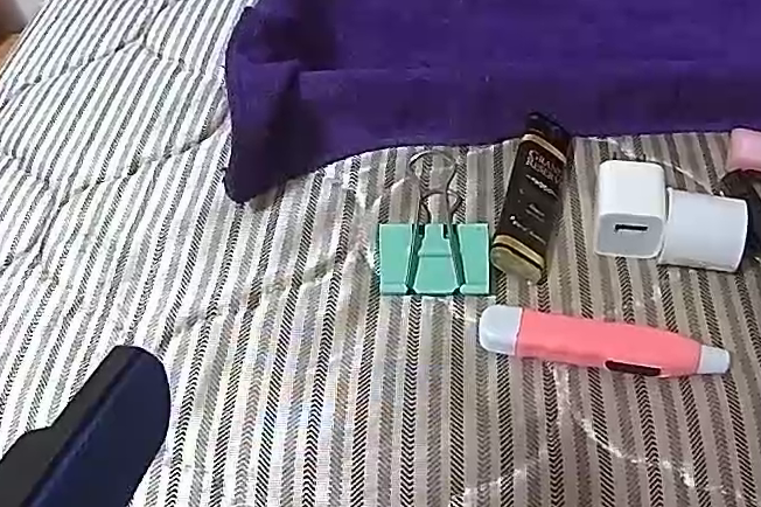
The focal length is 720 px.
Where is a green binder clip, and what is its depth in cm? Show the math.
Pixel: (434, 255)
Endpoints: (381, 223), (483, 223)
Size in the image = 483 − 381 = 102 px
True size ≈ 3.8 cm
Depth = focal length × true size / size in the image = 720 × 3.8 / 102 = 26.8 cm
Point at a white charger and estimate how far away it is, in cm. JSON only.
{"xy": [668, 227], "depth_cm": 25.9}
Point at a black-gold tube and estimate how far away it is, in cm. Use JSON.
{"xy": [536, 210], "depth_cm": 27.9}
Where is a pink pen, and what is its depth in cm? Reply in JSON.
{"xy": [599, 340], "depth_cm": 23.7}
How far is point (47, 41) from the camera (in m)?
0.388
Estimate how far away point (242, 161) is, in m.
0.280
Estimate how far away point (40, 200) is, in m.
0.299
